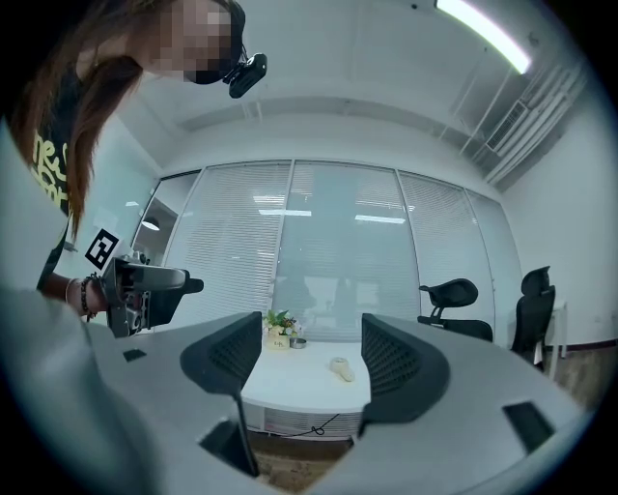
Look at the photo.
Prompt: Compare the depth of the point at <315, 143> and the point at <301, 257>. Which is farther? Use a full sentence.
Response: Of the point at <315, 143> and the point at <301, 257>, the one with the larger depth is the point at <315, 143>.

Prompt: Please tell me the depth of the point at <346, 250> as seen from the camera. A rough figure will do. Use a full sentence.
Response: The image puts the point at <346, 250> at a depth of 104 cm.

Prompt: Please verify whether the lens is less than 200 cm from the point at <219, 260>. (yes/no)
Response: yes

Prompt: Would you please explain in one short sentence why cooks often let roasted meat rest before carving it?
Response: Resting helps the meat hold on to more of its juices when it is carved.

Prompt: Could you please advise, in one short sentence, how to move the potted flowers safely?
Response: Please grip the pot gently around its sides and keep it upright, without squeezing the flowers.

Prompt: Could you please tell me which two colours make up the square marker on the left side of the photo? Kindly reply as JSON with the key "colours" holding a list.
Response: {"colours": ["black", "white"]}

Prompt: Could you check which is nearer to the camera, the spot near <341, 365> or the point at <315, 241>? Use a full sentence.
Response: Depth-wise, of the spot near <341, 365> and the point at <315, 241>, the nearer is the spot near <341, 365>.

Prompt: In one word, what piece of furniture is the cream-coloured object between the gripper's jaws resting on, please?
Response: Table

